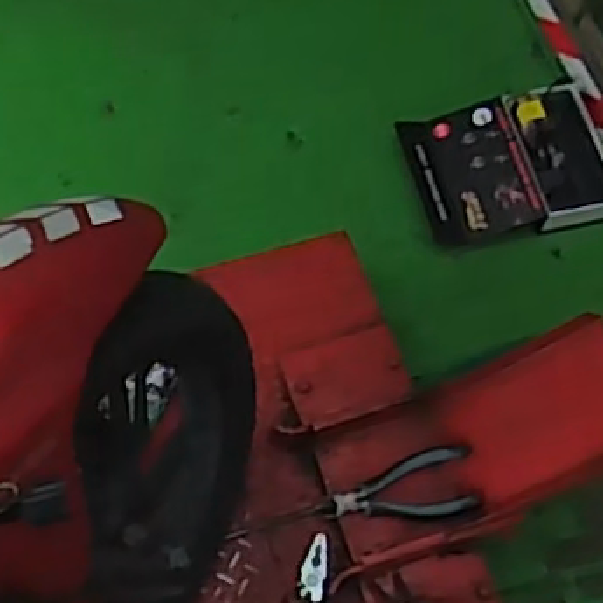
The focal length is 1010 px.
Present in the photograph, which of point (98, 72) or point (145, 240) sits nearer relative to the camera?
point (145, 240)

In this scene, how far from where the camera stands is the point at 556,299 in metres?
1.549

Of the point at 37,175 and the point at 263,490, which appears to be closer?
the point at 263,490

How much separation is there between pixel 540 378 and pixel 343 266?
0.336m

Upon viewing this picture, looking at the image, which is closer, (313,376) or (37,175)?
(313,376)

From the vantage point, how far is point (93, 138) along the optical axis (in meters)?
1.603

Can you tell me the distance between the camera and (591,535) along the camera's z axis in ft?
4.391

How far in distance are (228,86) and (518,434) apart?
0.803 m

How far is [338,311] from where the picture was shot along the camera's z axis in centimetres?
133.2

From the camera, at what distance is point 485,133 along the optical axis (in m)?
1.622

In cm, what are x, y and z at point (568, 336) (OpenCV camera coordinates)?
(29.0, 3.8, 112.5)

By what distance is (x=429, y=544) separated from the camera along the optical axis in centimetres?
114.1

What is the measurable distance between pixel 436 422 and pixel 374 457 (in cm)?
9.2

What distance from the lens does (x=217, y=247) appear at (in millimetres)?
1583

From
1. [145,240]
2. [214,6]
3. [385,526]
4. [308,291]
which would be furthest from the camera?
[214,6]

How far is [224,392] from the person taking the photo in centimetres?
108.0

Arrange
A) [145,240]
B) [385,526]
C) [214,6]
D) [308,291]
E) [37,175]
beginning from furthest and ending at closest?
[214,6]
[37,175]
[308,291]
[385,526]
[145,240]

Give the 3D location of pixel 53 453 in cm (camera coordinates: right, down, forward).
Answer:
(-16.3, 10.0, 65.4)

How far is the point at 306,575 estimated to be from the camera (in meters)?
1.179

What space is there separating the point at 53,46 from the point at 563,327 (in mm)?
969

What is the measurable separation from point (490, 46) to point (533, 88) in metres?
0.120

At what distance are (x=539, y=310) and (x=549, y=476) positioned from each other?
437 millimetres

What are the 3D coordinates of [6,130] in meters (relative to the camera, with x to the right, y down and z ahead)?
(-0.464, -0.270, 1.568)
